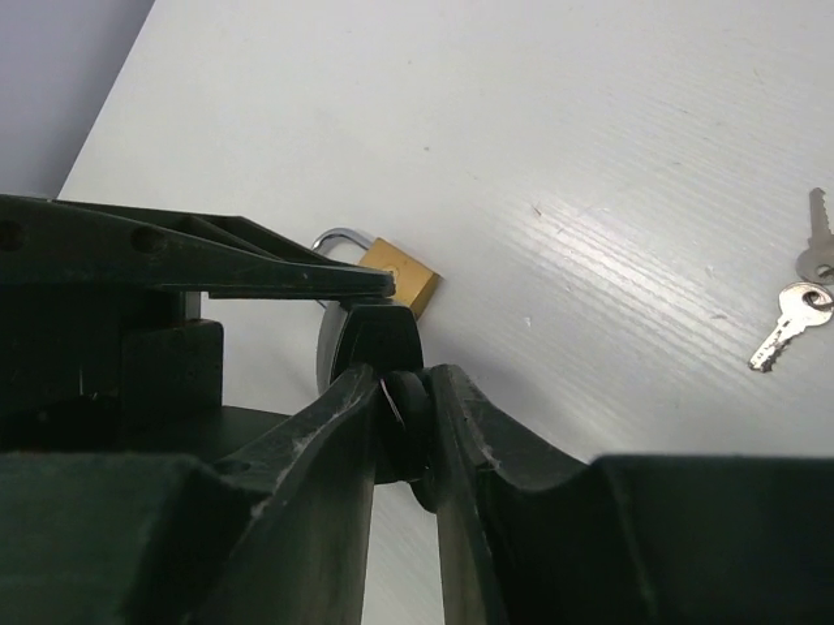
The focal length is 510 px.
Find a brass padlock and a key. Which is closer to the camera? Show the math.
Brass padlock: at (415, 280), depth ≈ 30.9 cm
Key: at (815, 263), depth ≈ 22.3 cm
Depths: 22.3 < 30.9
Closer: key
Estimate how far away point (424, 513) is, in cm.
29.9
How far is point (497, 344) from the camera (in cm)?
29.3
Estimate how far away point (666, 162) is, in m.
0.261
